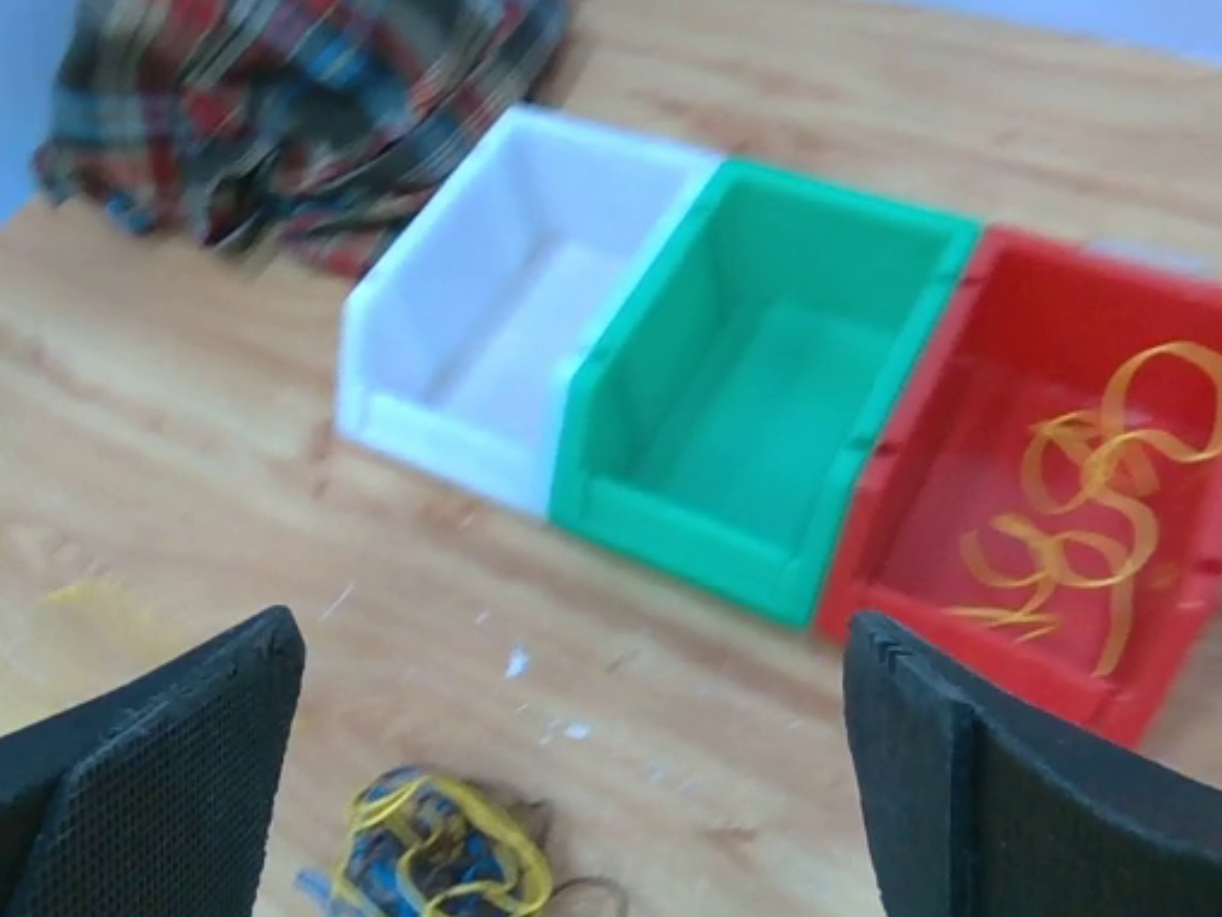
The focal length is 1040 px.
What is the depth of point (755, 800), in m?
0.40
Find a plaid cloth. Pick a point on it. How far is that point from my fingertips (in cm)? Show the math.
Where the fingertips would meet: at (573, 639), depth ≈ 14.9 cm
Plaid cloth: at (306, 56), depth ≈ 55.8 cm
Forward = object depth - fingertip depth = 55.8 - 14.9 = 40.9 cm
Right of the fingertips ≈ -16.2 cm
Down from the fingertips ≈ -26.2 cm
Straight-line distance = √(forward² + right² + down²) = √(40.9² + (-16.2)² + (-26.2)²) = 51.2 cm
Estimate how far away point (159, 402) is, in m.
0.56
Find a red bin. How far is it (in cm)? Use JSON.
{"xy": [1079, 291], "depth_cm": 42.0}
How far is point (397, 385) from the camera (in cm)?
50.4
